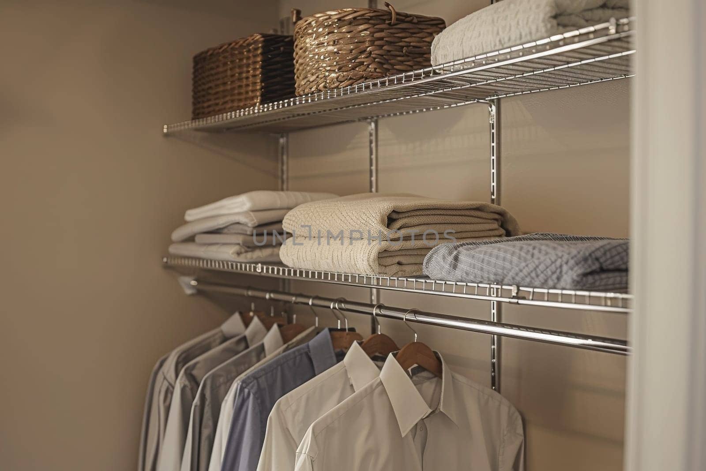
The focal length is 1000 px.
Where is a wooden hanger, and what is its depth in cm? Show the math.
Position in the image: (418, 354)
Opposite edges: (402, 318), (438, 377)
Apparent size = sqrt((438 - 402)^2 + (377 - 318)^2) = 69 px
True size: about 13.8 cm
Depth = focal length * true size / apparent size = 1000 * 13.8 / 69 = 200.0 cm
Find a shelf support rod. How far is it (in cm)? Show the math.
Position in the image: (429, 318)
Opposite edges: (189, 283), (627, 347)
Apparent size = sqrt((627 - 189)^2 + (347 - 283)^2) = 443 px
True size: about 81.3 cm
Depth = focal length * true size / apparent size = 1000 * 81.3 / 443 = 183.5 cm
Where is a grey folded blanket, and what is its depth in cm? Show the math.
Position in the image: (535, 262)
Opposite edges: (424, 261), (628, 262)
Apparent size = sqrt((628 - 424)^2 + (262 - 261)^2) = 204 px
True size: about 32.9 cm
Depth = focal length * true size / apparent size = 1000 * 32.9 / 204 = 161.3 cm
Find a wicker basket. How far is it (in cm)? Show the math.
Position in the image: (242, 74)
Opposite edges: (192, 94), (293, 51)
Apparent size = sqrt((293 - 192)^2 + (94 - 51)^2) = 110 px
True size: about 25.6 cm
Depth = focal length * true size / apparent size = 1000 * 25.6 / 110 = 232.7 cm
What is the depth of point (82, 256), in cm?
239.9
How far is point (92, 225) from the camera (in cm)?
241.3
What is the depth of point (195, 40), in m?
2.605
